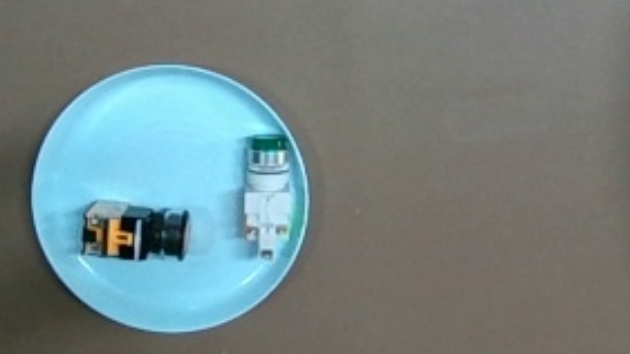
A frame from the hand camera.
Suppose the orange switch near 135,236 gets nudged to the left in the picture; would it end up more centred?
no

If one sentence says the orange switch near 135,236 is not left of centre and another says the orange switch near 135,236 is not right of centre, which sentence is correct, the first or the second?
the second

